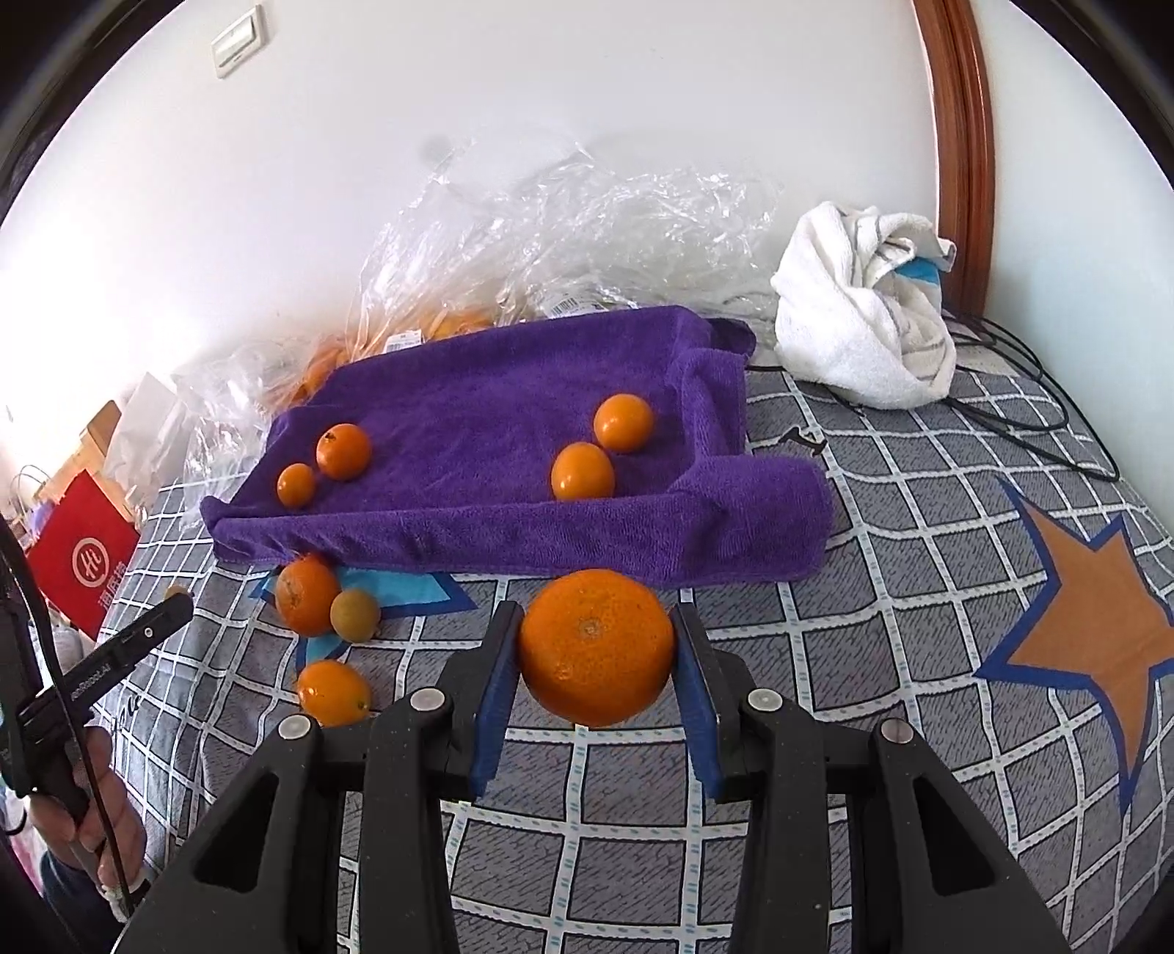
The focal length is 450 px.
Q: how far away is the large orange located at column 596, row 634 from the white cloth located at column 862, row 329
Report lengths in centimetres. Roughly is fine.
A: 24 centimetres
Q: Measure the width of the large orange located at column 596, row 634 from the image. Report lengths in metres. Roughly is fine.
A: 0.04 metres
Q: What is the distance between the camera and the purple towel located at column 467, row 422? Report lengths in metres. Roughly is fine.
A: 0.32 metres
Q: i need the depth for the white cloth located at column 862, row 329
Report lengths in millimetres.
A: 218 millimetres
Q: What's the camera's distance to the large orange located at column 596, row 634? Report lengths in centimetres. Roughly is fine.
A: 10 centimetres
